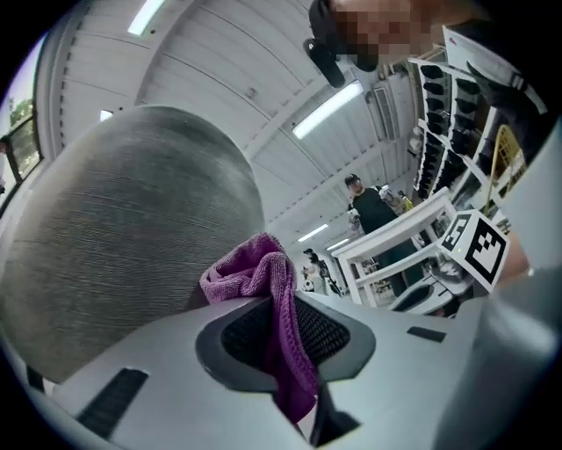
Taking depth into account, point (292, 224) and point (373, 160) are 347 cm apart.
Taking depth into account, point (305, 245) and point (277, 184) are 395 cm apart.
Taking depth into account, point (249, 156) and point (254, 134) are 43 cm apart.
